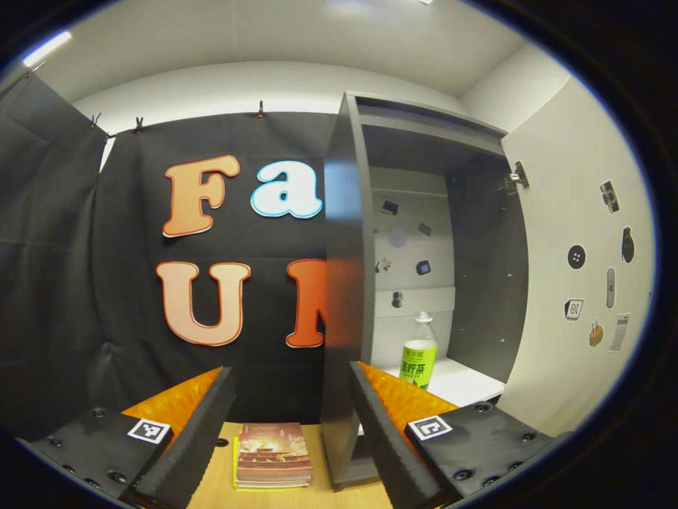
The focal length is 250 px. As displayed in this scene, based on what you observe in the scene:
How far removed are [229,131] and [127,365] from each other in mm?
1042

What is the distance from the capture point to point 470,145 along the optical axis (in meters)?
0.419

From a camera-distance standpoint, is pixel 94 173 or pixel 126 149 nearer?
pixel 94 173

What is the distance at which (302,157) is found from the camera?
74.8cm

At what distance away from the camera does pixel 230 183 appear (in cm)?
69.5

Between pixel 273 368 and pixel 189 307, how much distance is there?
0.340 m

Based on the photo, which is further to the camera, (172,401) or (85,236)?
(85,236)

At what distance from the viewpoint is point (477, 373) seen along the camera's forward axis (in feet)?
1.517

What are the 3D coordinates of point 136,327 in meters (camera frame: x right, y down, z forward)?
(-0.693, 0.300, 0.598)

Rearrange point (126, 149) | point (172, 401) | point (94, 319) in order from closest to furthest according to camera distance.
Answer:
1. point (172, 401)
2. point (94, 319)
3. point (126, 149)

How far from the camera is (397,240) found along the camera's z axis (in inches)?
24.40

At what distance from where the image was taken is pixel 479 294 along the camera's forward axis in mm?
530

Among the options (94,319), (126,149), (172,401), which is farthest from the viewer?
(126,149)

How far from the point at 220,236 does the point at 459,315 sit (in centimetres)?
73.3

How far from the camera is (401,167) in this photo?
622mm

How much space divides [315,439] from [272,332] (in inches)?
16.41

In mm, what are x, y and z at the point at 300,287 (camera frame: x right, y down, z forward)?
(-109, 106, 678)

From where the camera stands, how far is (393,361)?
1.847ft

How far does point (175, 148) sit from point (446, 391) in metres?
1.164

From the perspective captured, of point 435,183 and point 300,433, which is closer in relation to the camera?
point 300,433

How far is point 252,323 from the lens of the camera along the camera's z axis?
656 millimetres

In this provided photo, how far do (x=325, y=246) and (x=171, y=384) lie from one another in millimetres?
774

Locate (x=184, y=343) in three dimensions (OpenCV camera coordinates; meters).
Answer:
(-0.483, 0.330, 0.619)
